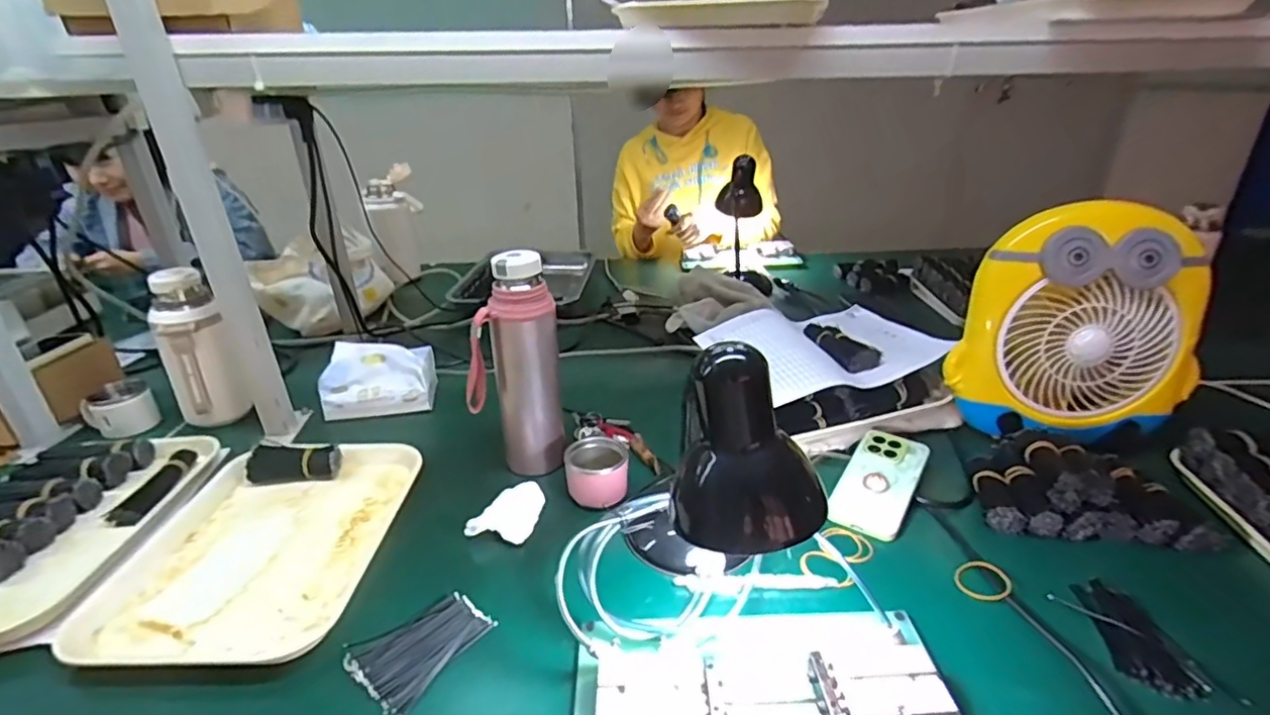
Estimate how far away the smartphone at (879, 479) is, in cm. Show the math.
Edges: (895, 434), (858, 531)
Real span parallel to the image plane ≈ 11.5 cm
Span in pixels = √((895 − 858)² + (531 − 434)²) = 104 px
Focal length ≈ 600 px
Distance = focal length × real span ÷ span in pixels = 600 × 11.5 ÷ 104 = 66.3 cm
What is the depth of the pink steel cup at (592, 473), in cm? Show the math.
Edges: (596, 436), (596, 509)
Real span parallel to the image plane ≈ 8.2 cm
Span in pixels = 509 − 436 = 73 px
Distance = focal length × real span ÷ span in pixels = 600 × 8.2 ÷ 73 = 67.4 cm
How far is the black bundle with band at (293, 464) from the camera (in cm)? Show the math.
Edges: (245, 464), (340, 464)
Real span parallel to the image plane ≈ 11.3 cm
Span in pixels = 340 − 245 = 95 px
Distance = focal length × real span ÷ span in pixels = 600 × 11.3 ÷ 95 = 71.4 cm
